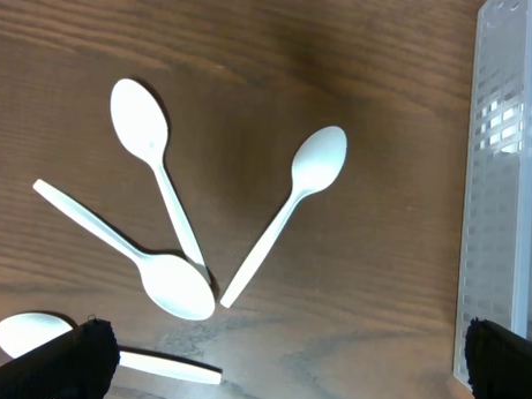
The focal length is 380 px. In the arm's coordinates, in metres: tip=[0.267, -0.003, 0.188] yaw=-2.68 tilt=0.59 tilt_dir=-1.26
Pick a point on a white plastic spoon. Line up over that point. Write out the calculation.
White plastic spoon: pixel (319, 162)
Where the gripper would land: (259, 282)
Offset right in the image ≈ 0.046 m
Offset up in the image ≈ 0.095 m
Image right, in the arm's axes = (cos(yaw), sin(yaw)) = (cos(-2.68), sin(-2.68)) = (-0.895, -0.445)
Image up, in the arm's axes = (-sin(yaw), cos(yaw)) = (0.445, -0.895)
Move = offset right × image right + offset up × image up = 0.046 × (-0.895, -0.445) + 0.095 × (0.445, -0.895) = (0.001, -0.105) m
Goal = tip + move = (0.267, -0.003) + (0.001, -0.105) = (0.268, -0.108) m
Distance to move = √(0.001² + (-0.105)²) = 0.105 m
Lined up already (within 0.02 m)? 0.105 ≥ 0.02, so no
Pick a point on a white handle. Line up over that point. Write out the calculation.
White handle: pixel (65, 203)
Where the gripper would land: (259, 282)
Offset right in the image ≈ -0.149 m
Offset up in the image ≈ 0.059 m
Image right, in the arm's axes = (cos(yaw), sin(yaw)) = (cos(-2.68), sin(-2.68)) = (-0.895, -0.445)
Image up, in the arm's axes = (-sin(yaw), cos(yaw)) = (0.445, -0.895)
Move = offset right × image right + offset up × image up = -0.149 × (-0.895, -0.445) + 0.059 × (0.445, -0.895) = (0.160, 0.014) m
Goal = tip + move = (0.267, -0.003) + (0.160, 0.014) = (0.427, 0.011) m
Distance to move = √(0.160² + 0.014²) = 0.161 m
Lined up already (within 0.02 m)? 0.161 ≥ 0.02, so no
